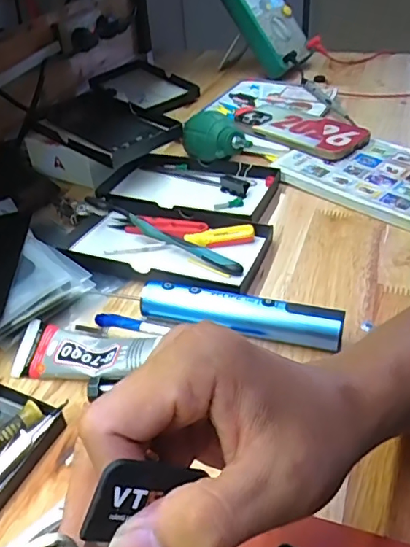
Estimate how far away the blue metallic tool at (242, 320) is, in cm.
39.4
